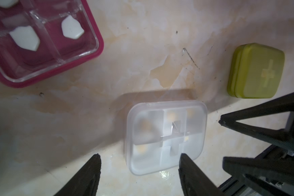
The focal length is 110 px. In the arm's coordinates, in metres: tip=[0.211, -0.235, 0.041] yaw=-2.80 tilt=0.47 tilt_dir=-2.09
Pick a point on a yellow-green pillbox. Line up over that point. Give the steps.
Yellow-green pillbox: at (256, 70)
Going straight down, the gripper lands at: (134, 154)
Gap right in the picture ≈ 0.173 m
Gap up in the picture ≈ 0.074 m
Picture right, in the arm's axes = (cos(yaw), sin(yaw)) = (cos(-2.80), sin(-2.80)) = (-0.942, -0.335)
Picture up, in the arm's axes = (-sin(yaw), cos(yaw)) = (0.335, -0.942)
Move = gap right × picture right + gap up × picture up = 0.173 × (-0.942, -0.335) + 0.074 × (0.335, -0.942) = (-0.138, -0.128) m
New position = tip + move = (0.211, -0.235) + (-0.138, -0.128) = (0.073, -0.363) m
Distance to move = √((-0.138)² + (-0.128)²) = 0.188 m
Lined up to begin with (within 0.02 m)? 0.188 ≥ 0.02, so no
